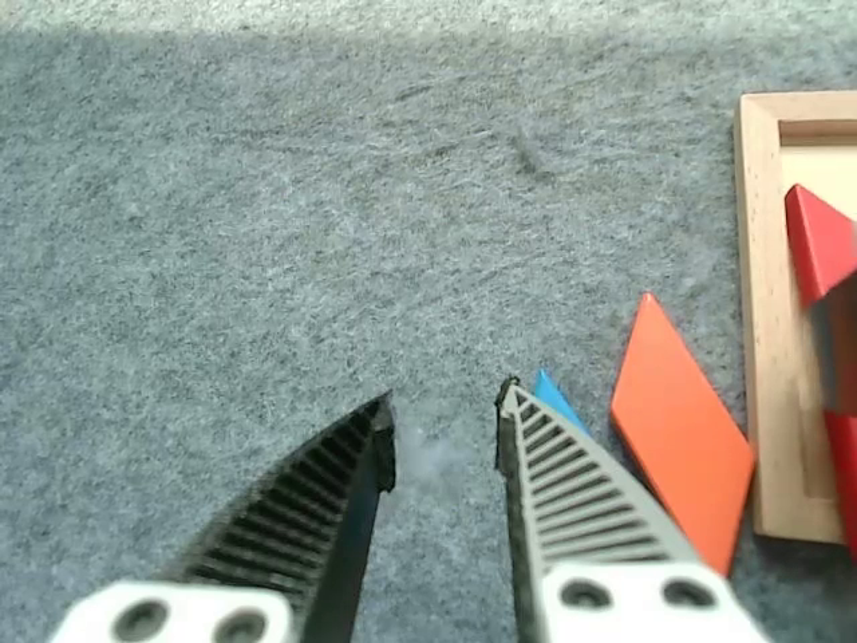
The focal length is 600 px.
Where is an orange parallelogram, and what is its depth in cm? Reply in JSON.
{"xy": [691, 452], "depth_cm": 14.5}
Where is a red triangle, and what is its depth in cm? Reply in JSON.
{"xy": [822, 235], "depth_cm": 15.5}
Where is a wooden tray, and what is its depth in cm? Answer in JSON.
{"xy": [793, 137], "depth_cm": 16.9}
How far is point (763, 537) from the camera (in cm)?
14.5
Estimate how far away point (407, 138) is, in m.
0.20
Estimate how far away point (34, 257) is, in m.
0.22
